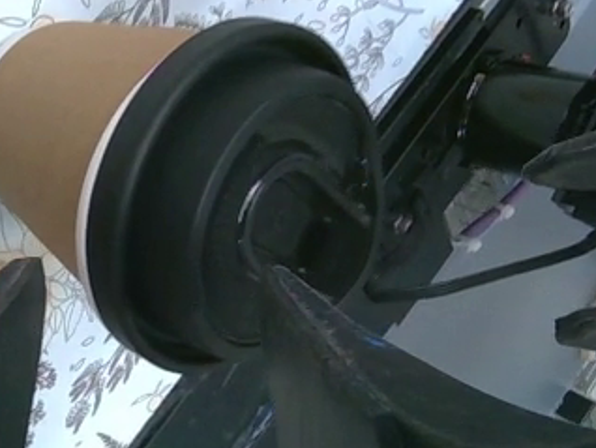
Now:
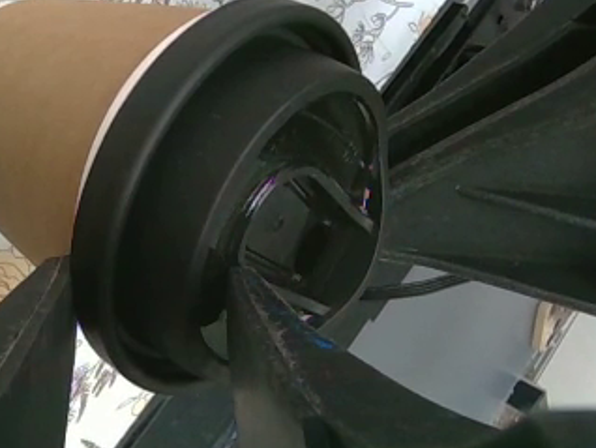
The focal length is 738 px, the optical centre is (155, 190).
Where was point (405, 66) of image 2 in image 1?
[420, 71]
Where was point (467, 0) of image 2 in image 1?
[483, 5]
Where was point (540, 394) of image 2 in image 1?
[591, 405]
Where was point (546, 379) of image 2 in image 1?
out of view
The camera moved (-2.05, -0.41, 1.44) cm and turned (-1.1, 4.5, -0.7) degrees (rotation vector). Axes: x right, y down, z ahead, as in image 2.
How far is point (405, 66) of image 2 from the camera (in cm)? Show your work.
Same point in image 1: (420, 71)
Lens distortion: small
With the camera's turn undone = (420, 71) rotated by (1.1, -4.5, 0.7) degrees = (358, 62)
Parallax in x = 358 - 405 = -47 px
Pixels from centre = 358 - 155 = 203 px
Depth = (focal length · move right - pixels from centre · move ahead) / parallax = (738 · (-2.05) - 203 · 1.44) / (-47) = (-1512.9 - 292.32) / (-47) = -1805.22 / (-47) = 38.4 cm
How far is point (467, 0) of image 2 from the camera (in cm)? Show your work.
Same point in image 1: (483, 5)
Lens distortion: small
With the camera's turn undone = (483, 5) rotated by (1.1, -4.5, 0.7) degrees = (419, -1)
Parallax in x = 419 - 467 = -48 px
Pixels from centre = 419 - 155 = 264 px
Depth = (focal length · move right - pixels from centre · move ahead) / parallax = (738 · (-2.05) - 264 · 1.44) / (-48) = (-1512.9 - 380.16) / (-48) = -1893.06 / (-48) = 39.4 cm
